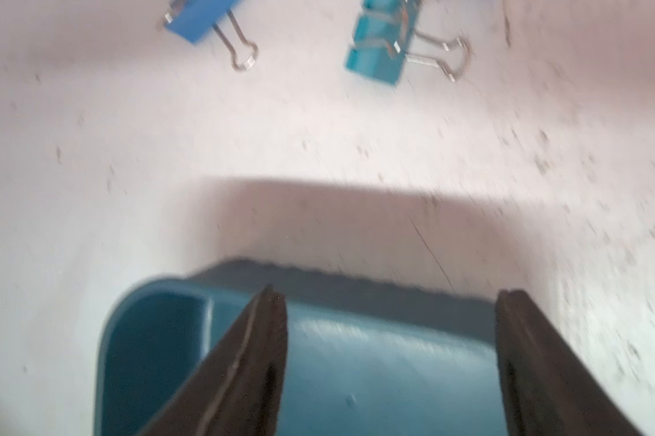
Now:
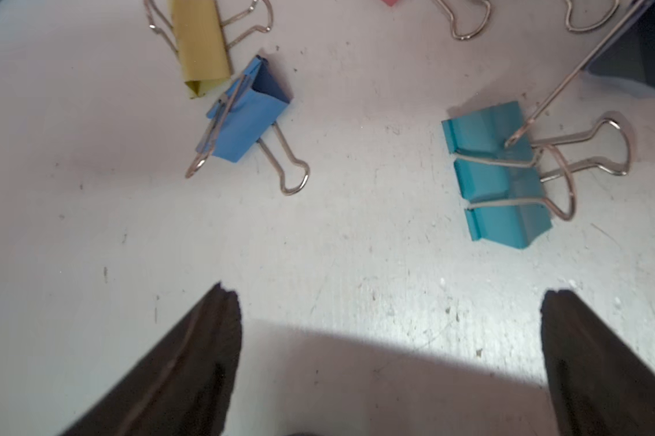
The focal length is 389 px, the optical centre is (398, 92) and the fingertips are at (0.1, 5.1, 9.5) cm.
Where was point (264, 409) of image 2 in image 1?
[206, 249]
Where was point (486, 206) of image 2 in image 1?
[378, 50]
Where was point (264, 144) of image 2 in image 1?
[219, 29]
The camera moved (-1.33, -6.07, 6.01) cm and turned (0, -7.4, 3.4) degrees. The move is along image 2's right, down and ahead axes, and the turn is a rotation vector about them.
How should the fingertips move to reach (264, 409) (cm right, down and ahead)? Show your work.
In image 1: (206, 249)
Lens distortion: small
With the camera's turn undone = (206, 249) rotated by (0, 7.4, -3.4) degrees = (274, 250)
Shift in y = 250 - 409 = -159 px
Pixels from centre = 250 - 92 = 158 px
Depth = (focal length · move down - pixels from centre · move ahead) / shift = (389 · (-6.07) - 158 · 6.01) / (-159) = (-2361.23 - 949.58) / (-159) = -3310.81 / (-159) = 20.8 cm
Right of the camera ≈ -7.1 cm
Down from the camera ≈ 15.8 cm
Offset = (right, down, depth) - fingertips = (-7.1, 15.8, 20.8) - (0.1, 5.1, 9.5) = (-7.2, 10.7, 11.3) cm
Between the fingers? no
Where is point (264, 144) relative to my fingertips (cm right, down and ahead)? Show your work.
In image 1: (219, 29)
Lens distortion: small, but non-square pixels can throw off triangulation
Depth by eye ≈ 21.8 cm
Right of the camera ≈ -7.5 cm
Down from the camera ≈ 2.7 cm
Offset = (right, down, depth) - fingertips = (-7.5, 2.7, 21.8) - (0.1, 5.1, 9.5) = (-7.6, -2.4, 12.3) cm
Between the fingers? no
